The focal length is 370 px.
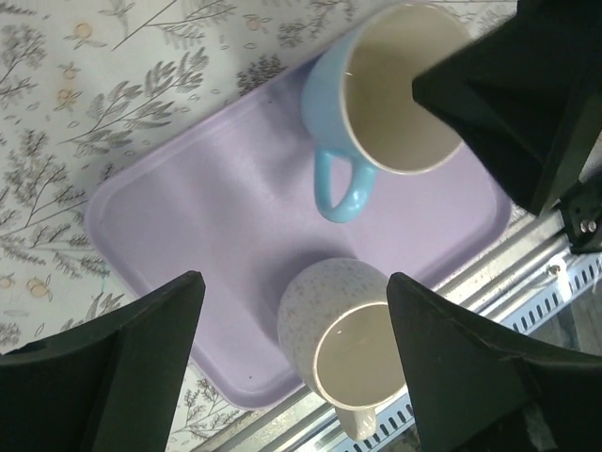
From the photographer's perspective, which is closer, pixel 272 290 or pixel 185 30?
pixel 185 30

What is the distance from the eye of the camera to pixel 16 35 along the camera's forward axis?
0.216m

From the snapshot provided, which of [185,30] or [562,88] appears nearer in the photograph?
[562,88]

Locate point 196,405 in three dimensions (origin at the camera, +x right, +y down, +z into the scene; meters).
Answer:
(-0.089, 0.145, 0.303)

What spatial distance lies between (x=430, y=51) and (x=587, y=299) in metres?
0.373

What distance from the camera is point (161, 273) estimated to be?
0.878ft

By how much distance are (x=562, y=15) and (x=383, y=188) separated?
215 millimetres

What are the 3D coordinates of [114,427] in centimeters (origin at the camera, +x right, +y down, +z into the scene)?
(-4.1, 4.2, 7.8)

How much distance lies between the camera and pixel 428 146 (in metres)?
0.204

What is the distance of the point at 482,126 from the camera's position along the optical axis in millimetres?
143

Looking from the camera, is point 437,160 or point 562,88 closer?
point 562,88

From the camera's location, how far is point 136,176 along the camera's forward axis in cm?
24.8

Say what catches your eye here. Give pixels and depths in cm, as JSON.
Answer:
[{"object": "cream cup", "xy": [348, 339], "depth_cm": 29.0}, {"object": "light blue cup", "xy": [395, 89], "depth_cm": 23.5}]

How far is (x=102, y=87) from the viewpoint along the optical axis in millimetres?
234

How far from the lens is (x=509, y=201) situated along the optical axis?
335mm

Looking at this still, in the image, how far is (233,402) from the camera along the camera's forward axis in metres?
0.297

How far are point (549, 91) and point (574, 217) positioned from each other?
32.7 cm
